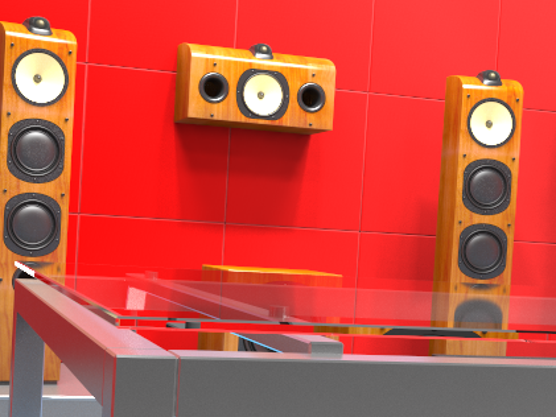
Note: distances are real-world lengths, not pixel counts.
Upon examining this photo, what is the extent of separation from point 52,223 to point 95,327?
2.87m

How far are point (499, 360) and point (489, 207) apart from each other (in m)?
3.32

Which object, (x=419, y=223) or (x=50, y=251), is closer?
(x=50, y=251)

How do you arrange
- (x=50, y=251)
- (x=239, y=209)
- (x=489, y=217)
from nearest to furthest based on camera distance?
(x=50, y=251) → (x=489, y=217) → (x=239, y=209)

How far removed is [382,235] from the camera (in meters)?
4.24

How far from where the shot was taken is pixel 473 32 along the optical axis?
435 centimetres

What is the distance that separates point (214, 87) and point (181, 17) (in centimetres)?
26

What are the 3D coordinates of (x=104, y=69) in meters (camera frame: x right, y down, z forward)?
(-0.57, -0.46, 3.97)

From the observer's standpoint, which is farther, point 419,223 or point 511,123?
point 419,223

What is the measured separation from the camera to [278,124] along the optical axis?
12.8 ft

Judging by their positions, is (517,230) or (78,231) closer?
(78,231)

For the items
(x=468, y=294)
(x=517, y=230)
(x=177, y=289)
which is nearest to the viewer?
(x=177, y=289)

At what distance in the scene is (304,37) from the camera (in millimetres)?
4163

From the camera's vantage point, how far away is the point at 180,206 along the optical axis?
4.04 metres

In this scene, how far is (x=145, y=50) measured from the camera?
158 inches

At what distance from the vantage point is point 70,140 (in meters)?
3.40

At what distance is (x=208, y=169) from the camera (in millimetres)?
4065

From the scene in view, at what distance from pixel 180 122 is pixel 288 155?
406 millimetres

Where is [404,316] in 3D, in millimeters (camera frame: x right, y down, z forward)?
(60, 51, 552)

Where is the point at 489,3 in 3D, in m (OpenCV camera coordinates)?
(0.78, -0.76, 4.37)

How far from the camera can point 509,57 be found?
4.39m

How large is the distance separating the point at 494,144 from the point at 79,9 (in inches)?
57.6

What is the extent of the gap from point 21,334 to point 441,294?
1.17 ft
